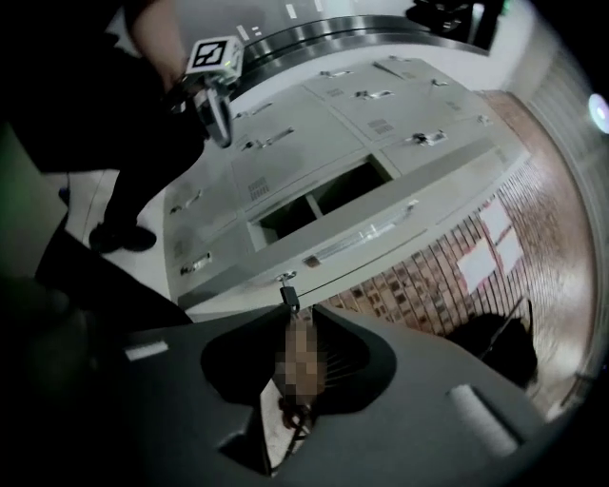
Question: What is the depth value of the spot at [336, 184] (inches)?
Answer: Around 16.9 inches.

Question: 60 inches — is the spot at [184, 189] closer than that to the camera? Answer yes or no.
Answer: Yes

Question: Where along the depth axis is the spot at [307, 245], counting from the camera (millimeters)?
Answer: It's roughly 110 millimeters from the lens.

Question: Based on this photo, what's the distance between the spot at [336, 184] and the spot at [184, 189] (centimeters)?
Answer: It comes to 71.8 centimeters.

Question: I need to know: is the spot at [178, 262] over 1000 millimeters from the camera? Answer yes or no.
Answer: No

